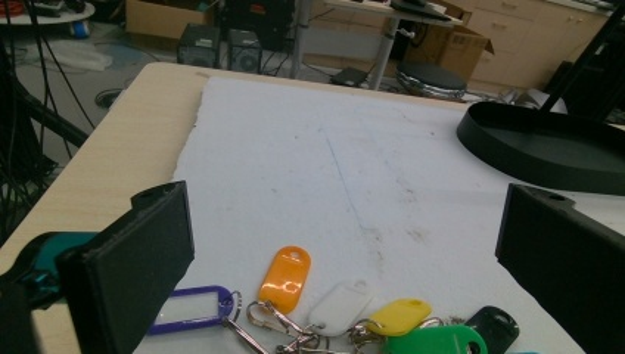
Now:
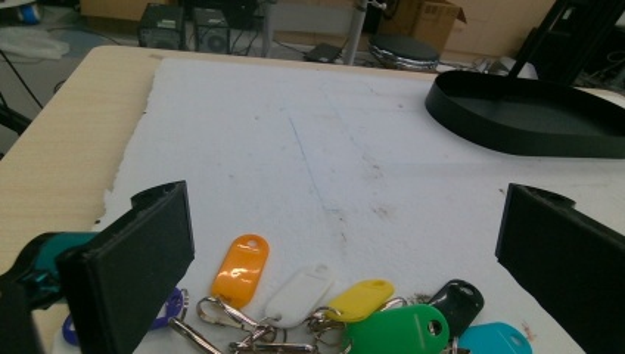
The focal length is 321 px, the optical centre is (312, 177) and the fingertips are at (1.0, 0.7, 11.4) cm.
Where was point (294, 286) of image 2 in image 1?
[335, 298]
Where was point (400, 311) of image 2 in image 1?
[439, 330]
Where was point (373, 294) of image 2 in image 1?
[411, 312]
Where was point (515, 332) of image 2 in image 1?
out of view
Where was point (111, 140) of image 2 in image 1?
[164, 150]
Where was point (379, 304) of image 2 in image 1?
[418, 322]
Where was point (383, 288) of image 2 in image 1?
[420, 307]
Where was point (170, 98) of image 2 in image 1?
[217, 114]
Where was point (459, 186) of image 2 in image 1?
[491, 215]
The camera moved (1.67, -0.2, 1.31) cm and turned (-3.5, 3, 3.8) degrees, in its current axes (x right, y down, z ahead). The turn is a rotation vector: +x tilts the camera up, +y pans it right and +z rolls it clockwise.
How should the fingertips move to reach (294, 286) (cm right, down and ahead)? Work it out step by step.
Match in image 1: (335, 298)
Lens distortion: small
With the camera's turn undone = (335, 298) rotated by (3.5, -3, -3.8) degrees = (325, 275)
Parallax in x = 325 - 294 = 31 px
Pixels from centre = 325 - 312 = 13 px
Depth = (focal length × move right - pixels from centre × move ahead) / parallax = (321 × 1.67 - 13 × 1.31) / 31 = (536.07 - 17.03) / 31 = 519.04 / 31 = 16.7 cm
Right of the camera = (x - centre x) × depth / focal length = (294 - 312) × 16.7 / 321 = -0.9 cm
Down from the camera = (y - centre y) × depth / focal length = (286 - 177) × 16.7 / 321 = 5.7 cm
Offset = (right, down, depth) - fingertips = (-0.9, 5.7, 16.7) - (1.0, 0.7, 11.4) = (-1.9, 5.0, 5.3) cm
Between the fingers? no
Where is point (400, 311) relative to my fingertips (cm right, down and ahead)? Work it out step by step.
Match in image 1: (439, 330)
Lens distortion: small
With the camera's turn undone = (439, 330) rotated by (3.5, -3, -3.8) degrees = (426, 296)
Parallax in x = 426 - 400 = 26 px
Pixels from centre = 426 - 312 = 114 px
Depth = (focal length × move right - pixels from centre × move ahead) / parallax = (321 × 1.67 - 114 × 1.31) / 26 = (536.07 - 149.34) / 26 = 386.73 / 26 = 14.9 cm
Right of the camera = (x - centre x) × depth / focal length = (400 - 312) × 14.9 / 321 = 4.1 cm
Down from the camera = (y - centre y) × depth / focal length = (311 - 177) × 14.9 / 321 = 6.2 cm
Offset = (right, down, depth) - fingertips = (4.1, 6.2, 14.9) - (1.0, 0.7, 11.4) = (3.1, 5.5, 3.5) cm
Between the fingers? no
